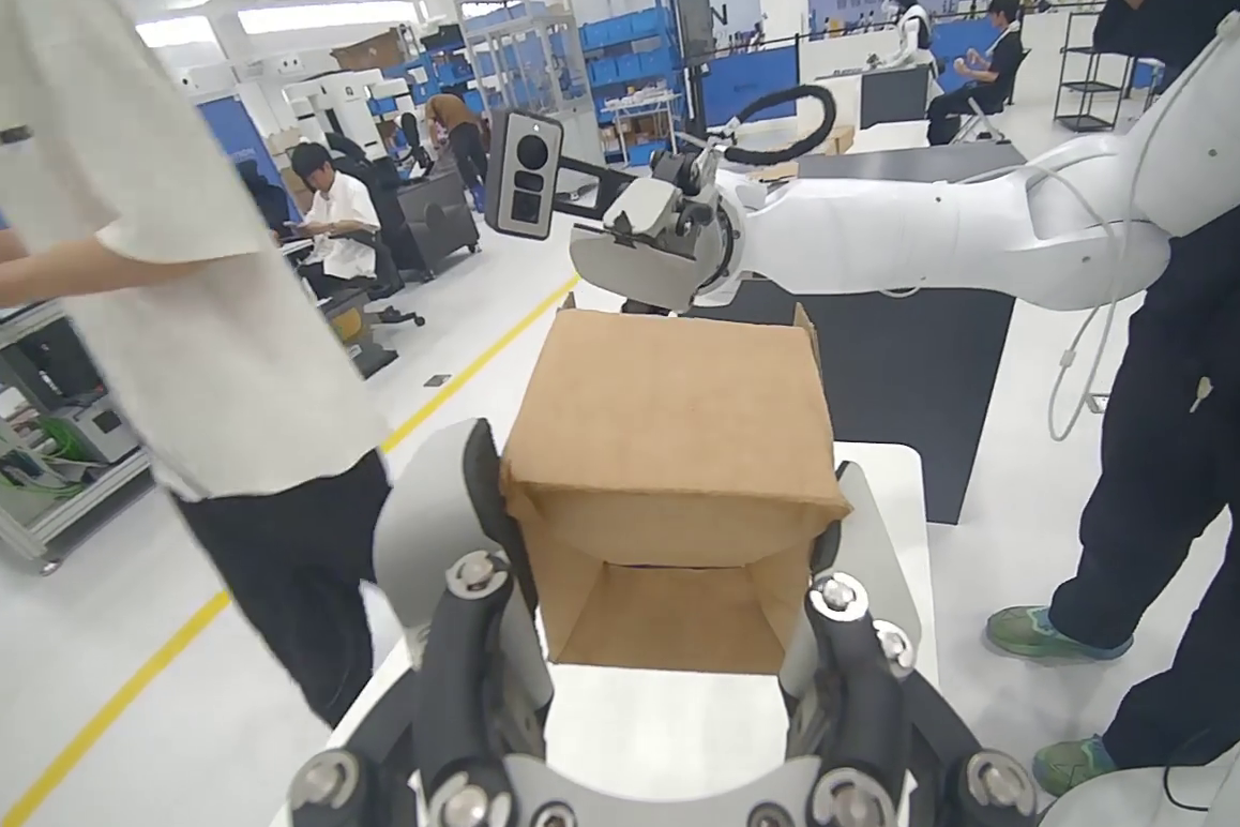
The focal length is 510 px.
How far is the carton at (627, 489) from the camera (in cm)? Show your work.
Physical size ≈ 7.2 cm
Endpoints: (502, 487), (841, 495)
Size in the image = √((841 - 502)² + (495 - 487)²) = 339 px
Distance = focal length × physical size / size in the image = 510 × 7.2 / 339 = 10.8 cm
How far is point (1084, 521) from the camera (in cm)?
93.7
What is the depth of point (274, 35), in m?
4.949
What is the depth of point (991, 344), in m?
1.078
